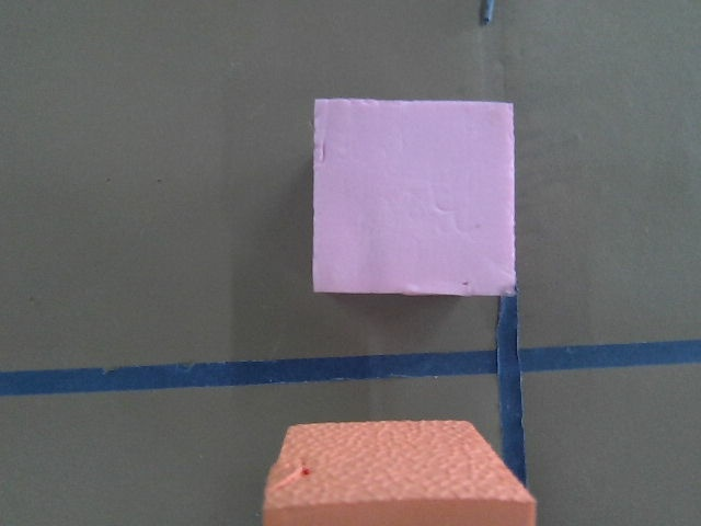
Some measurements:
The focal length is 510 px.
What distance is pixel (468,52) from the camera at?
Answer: Estimated at 21.9 cm.
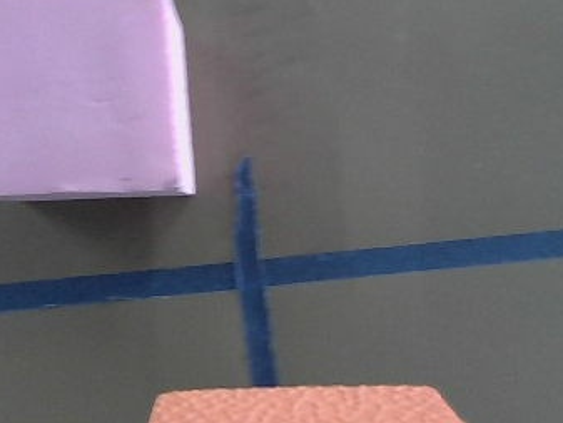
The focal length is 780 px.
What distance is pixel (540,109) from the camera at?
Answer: Estimated at 27.4 cm.
